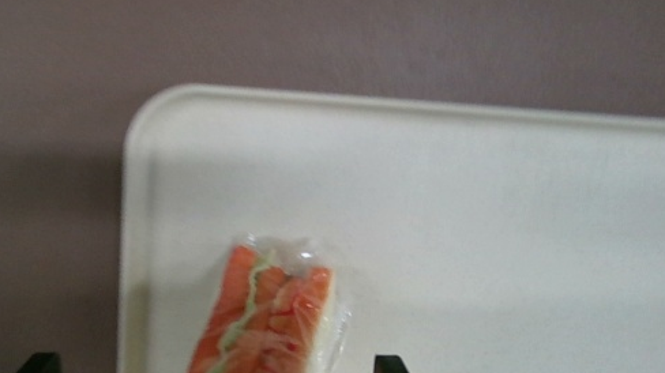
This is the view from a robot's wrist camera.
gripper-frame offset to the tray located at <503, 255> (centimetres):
right 13.5, up 0.4, forward 10.3
